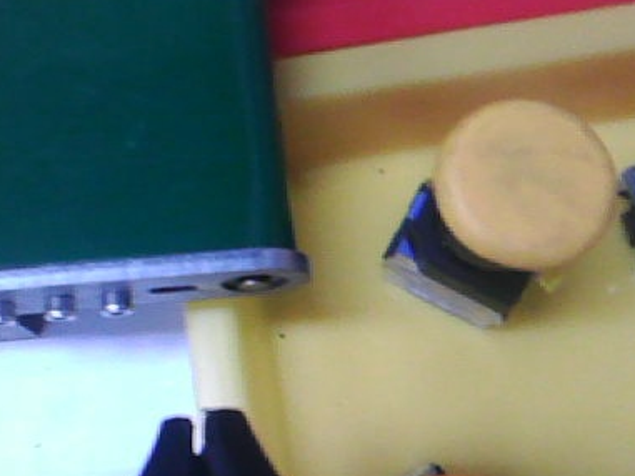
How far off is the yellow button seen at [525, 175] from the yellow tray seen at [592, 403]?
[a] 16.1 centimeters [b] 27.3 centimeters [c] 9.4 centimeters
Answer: c
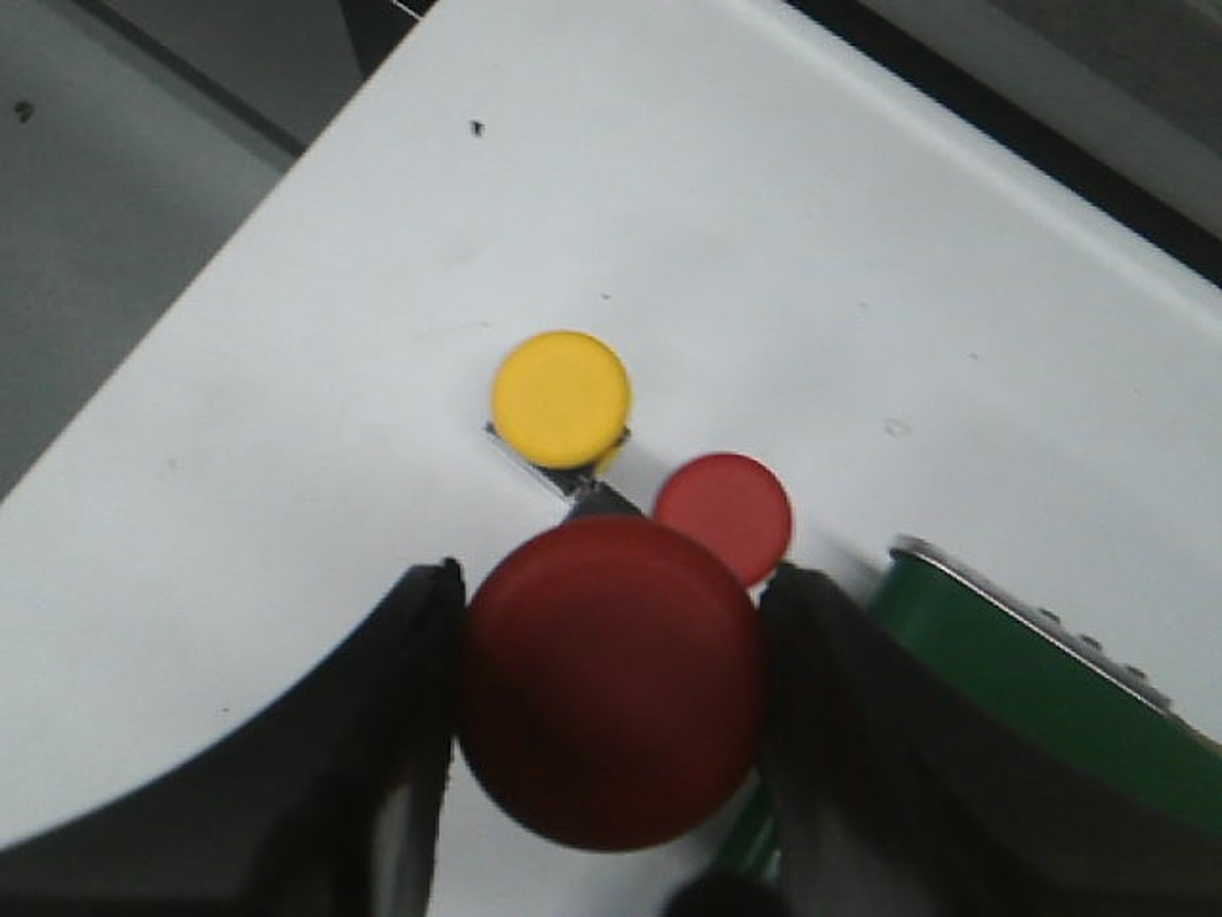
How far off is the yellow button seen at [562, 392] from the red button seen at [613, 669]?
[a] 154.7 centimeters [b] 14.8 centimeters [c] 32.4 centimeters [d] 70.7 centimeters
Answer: b
